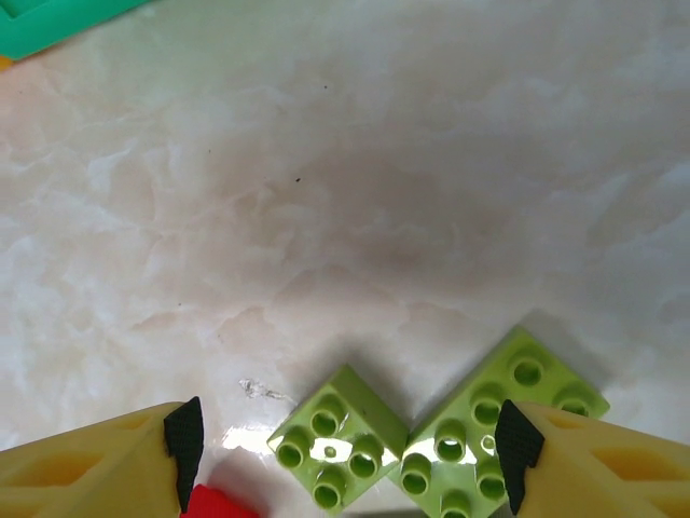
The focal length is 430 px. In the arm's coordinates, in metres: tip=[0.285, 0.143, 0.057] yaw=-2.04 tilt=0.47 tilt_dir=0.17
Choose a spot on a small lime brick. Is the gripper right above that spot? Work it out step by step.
Small lime brick: at (339, 433)
Where the gripper would land: (390, 358)
Error right in the picture ~ -0.012 m
Error up in the picture ~ -0.019 m
Picture right, in the arm's axes = (cos(yaw), sin(yaw)) = (cos(-2.04), sin(-2.04)) = (-0.452, -0.892)
Picture up, in the arm's axes = (-sin(yaw), cos(yaw)) = (0.892, -0.452)
Move = error right * picture right + error up * picture up = -0.012 * (-0.452, -0.892) + (-0.019) * (0.892, -0.452) = (-0.012, 0.019) m
Target = tip + move = (0.285, 0.143) + (-0.012, 0.019) = (0.273, 0.162) m
Distance to move = sqrt((-0.012)**2 + 0.019**2) = 0.022 m
Lined up (within 0.02 m)? 0.022 >= 0.02, so no
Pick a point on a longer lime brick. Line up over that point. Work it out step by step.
Longer lime brick: at (485, 420)
Where the gripper would land: (390, 358)
Error right in the picture ~ 0.031 m
Error up in the picture ~ -0.012 m
Picture right, in the arm's axes = (cos(yaw), sin(yaw)) = (cos(-2.04), sin(-2.04)) = (-0.452, -0.892)
Picture up, in the arm's axes = (-sin(yaw), cos(yaw)) = (0.892, -0.452)
Move = error right * picture right + error up * picture up = 0.031 * (-0.452, -0.892) + (-0.012) * (0.892, -0.452) = (-0.025, -0.022) m
Target = tip + move = (0.285, 0.143) + (-0.025, -0.022) = (0.260, 0.121) m
Distance to move = sqrt((-0.025)**2 + (-0.022)**2) = 0.033 m
Lined up already (within 0.02 m)? 0.033 >= 0.02, so no
